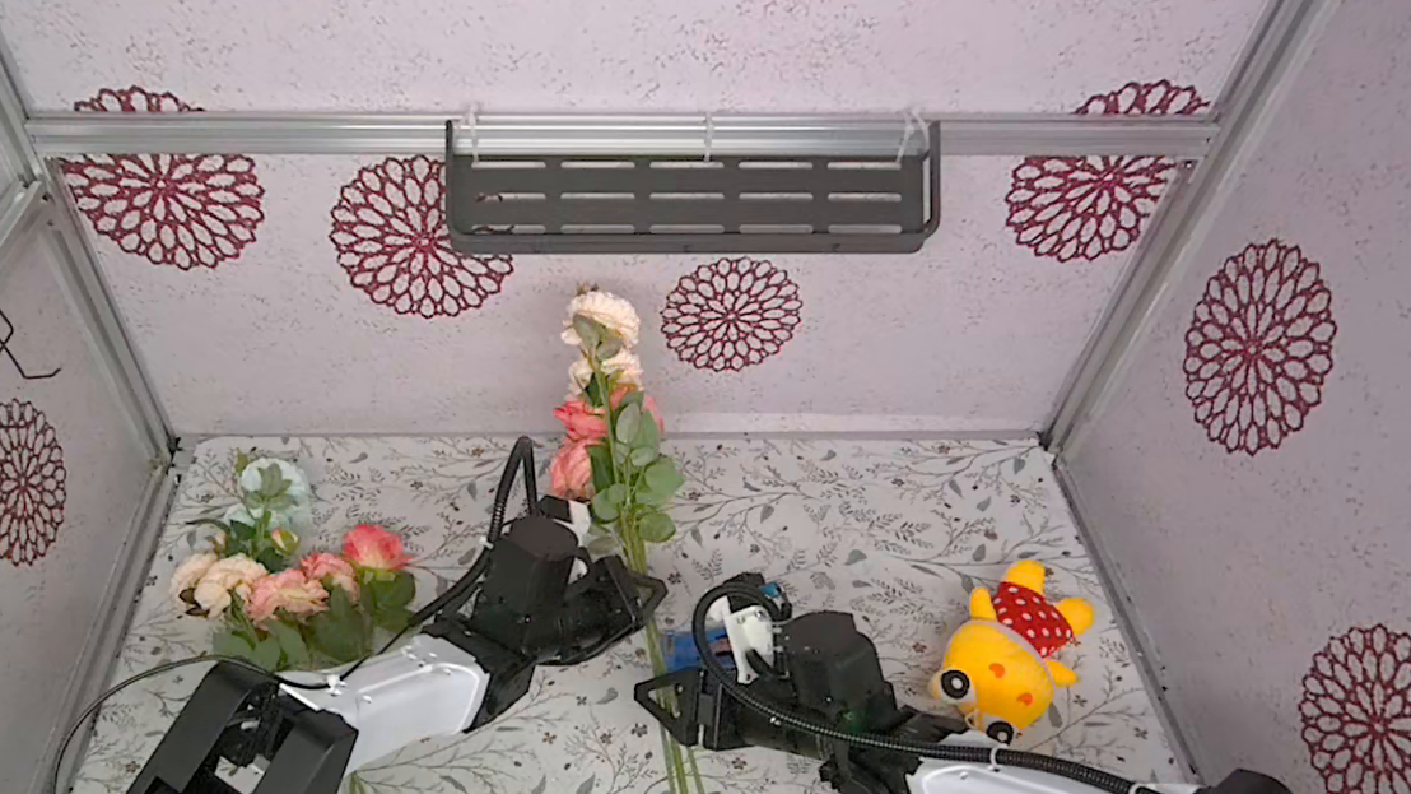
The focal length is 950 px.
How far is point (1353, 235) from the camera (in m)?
0.82
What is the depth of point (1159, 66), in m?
0.92
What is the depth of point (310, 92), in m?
0.93
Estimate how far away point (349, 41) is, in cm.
89.0
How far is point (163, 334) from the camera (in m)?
1.15
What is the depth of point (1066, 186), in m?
1.02
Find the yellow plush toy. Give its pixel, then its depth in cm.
(1001, 668), 93.3 cm
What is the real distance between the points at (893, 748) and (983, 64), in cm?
67.4
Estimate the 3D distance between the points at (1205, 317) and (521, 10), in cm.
77.9
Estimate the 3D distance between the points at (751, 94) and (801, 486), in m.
0.47
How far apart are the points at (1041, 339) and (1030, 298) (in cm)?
7.1
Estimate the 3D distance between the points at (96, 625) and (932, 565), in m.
0.98
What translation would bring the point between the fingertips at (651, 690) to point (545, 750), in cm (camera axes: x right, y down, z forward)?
-9.9, 7.7, 9.5
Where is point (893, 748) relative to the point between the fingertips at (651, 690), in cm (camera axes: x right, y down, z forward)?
15.4, 0.8, -19.8
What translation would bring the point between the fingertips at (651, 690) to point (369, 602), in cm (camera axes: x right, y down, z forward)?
-29.7, -6.7, 18.4
